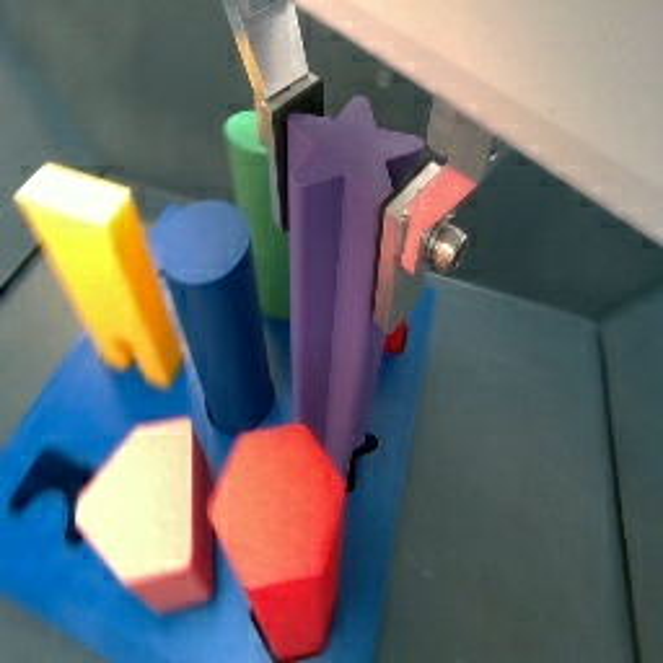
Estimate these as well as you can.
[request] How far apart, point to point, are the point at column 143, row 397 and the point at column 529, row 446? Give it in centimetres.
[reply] 27.0
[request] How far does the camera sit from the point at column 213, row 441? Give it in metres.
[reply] 0.239
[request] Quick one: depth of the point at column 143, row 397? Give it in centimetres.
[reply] 25.6
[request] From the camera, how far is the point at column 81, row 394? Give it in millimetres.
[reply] 257
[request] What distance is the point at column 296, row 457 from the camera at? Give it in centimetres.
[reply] 12.9
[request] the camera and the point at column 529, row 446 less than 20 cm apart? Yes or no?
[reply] no
